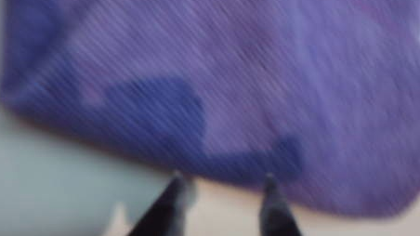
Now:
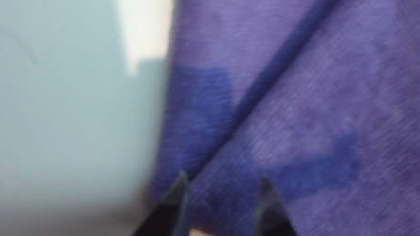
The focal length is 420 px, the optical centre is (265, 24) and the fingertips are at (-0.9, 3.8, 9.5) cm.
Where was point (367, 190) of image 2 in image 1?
[216, 70]
